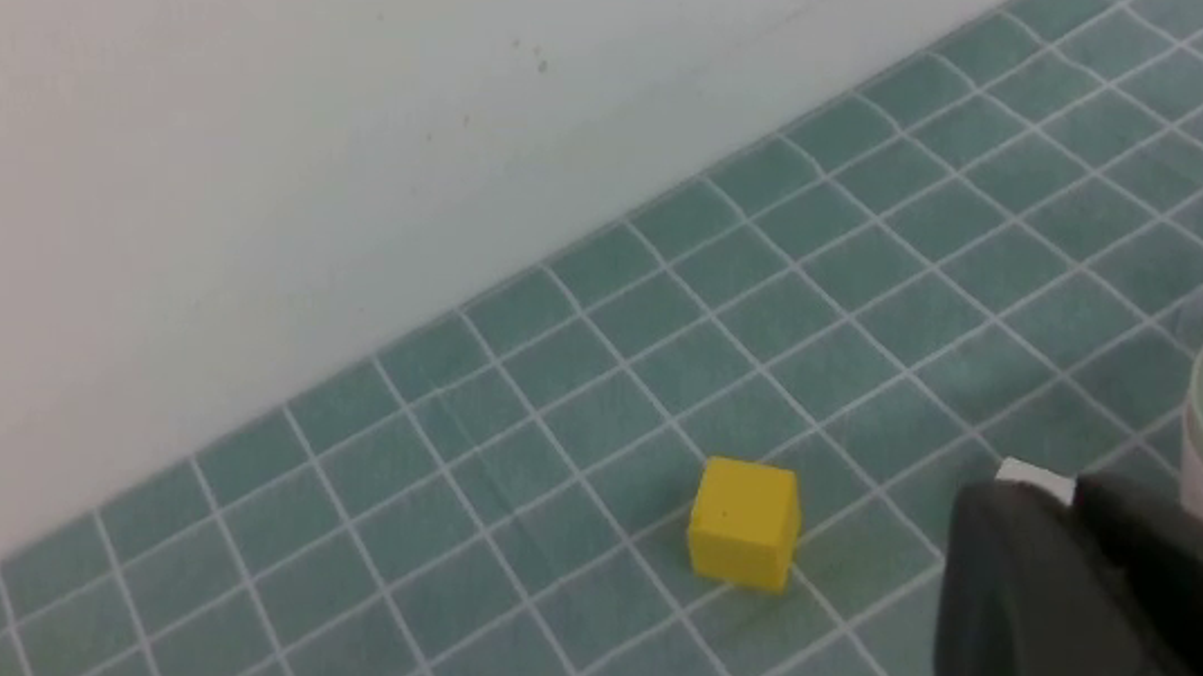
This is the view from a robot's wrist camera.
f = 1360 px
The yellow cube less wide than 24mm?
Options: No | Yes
No

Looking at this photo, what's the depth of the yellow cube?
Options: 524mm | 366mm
524mm

